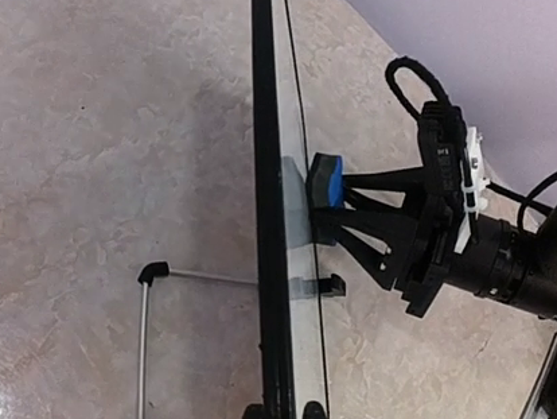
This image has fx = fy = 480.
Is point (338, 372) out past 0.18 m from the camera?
yes

